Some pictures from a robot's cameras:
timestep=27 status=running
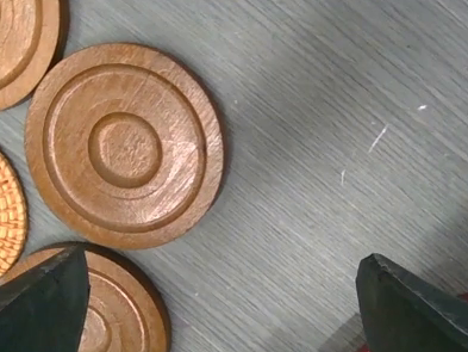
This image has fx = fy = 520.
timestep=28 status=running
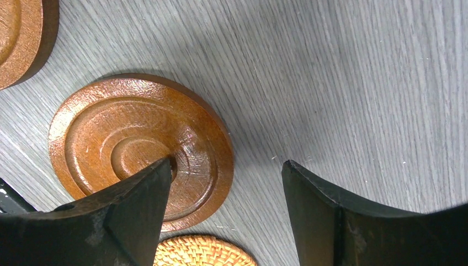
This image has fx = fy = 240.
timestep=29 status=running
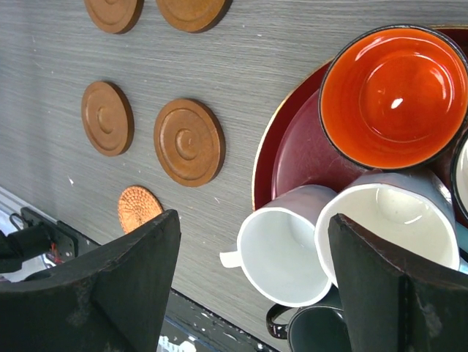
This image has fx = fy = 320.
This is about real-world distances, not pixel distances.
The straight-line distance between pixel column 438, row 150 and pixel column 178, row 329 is 47.8 cm.
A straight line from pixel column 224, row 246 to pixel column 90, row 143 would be 29.2 cm long.
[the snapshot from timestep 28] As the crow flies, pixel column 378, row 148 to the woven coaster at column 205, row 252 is 14.5 cm.
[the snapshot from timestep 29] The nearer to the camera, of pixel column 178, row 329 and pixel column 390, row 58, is pixel column 390, row 58.
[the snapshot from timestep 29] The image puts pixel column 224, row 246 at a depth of 41.6 cm.
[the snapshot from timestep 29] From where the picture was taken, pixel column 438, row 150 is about 17.3 cm away.
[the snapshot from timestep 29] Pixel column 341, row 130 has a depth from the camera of 22.5 cm.
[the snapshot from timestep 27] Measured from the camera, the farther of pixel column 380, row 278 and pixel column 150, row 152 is pixel column 150, row 152.
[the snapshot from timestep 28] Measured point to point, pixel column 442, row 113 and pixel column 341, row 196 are 10.3 cm apart.
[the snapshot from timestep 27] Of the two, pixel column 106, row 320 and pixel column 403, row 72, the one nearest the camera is pixel column 403, row 72.
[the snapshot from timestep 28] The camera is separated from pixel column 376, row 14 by 11.5 cm.
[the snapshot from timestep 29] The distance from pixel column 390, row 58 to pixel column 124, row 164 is 39.4 cm.
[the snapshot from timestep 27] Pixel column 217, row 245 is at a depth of 28.6 cm.
